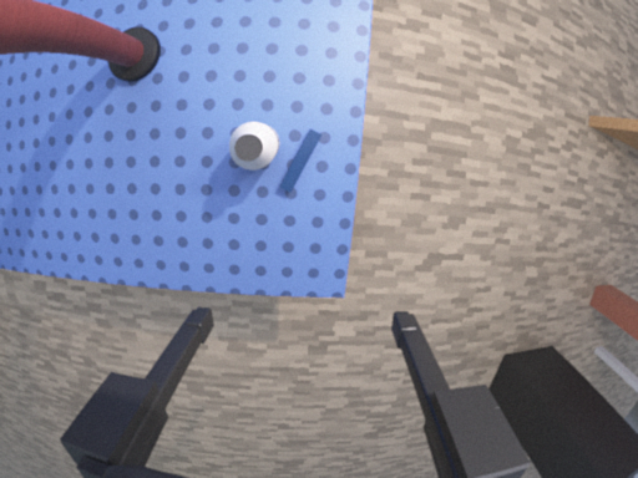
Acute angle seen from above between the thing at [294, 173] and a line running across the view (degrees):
62
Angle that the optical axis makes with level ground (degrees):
70
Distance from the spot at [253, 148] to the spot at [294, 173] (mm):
136
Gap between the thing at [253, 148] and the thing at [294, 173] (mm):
27
